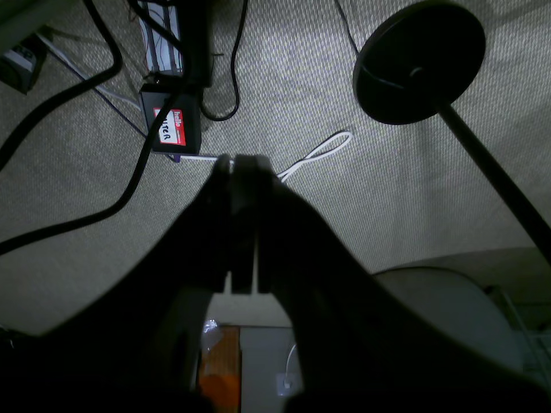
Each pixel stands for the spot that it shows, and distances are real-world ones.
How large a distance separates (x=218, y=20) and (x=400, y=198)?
1.975 ft

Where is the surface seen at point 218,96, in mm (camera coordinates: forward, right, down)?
(609, -113, -216)

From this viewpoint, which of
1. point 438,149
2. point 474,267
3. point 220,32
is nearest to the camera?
point 220,32

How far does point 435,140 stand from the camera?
72.0 centimetres

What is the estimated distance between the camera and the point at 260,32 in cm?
53.2

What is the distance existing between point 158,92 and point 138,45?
0.320 feet

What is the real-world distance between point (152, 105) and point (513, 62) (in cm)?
65.1

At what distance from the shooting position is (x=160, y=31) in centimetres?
48.4

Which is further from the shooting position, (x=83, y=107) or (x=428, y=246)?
(x=428, y=246)

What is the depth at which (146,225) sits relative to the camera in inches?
34.56

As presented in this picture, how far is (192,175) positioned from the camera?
759mm

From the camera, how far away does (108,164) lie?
72.2 centimetres

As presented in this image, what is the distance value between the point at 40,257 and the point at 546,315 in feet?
6.274

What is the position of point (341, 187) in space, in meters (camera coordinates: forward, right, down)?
(0.804, 0.163, -0.048)

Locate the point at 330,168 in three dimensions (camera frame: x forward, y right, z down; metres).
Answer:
(0.758, 0.128, -0.090)

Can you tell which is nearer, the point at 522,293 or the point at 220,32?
the point at 220,32

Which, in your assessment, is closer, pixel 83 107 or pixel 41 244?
pixel 83 107

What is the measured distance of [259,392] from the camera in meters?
1.261

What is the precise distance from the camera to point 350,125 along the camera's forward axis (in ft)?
2.222

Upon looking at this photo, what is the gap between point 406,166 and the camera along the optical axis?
0.766 m

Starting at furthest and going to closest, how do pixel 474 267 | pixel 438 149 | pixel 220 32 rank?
pixel 474 267
pixel 438 149
pixel 220 32

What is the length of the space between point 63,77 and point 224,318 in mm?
1067

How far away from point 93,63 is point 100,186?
0.315 metres
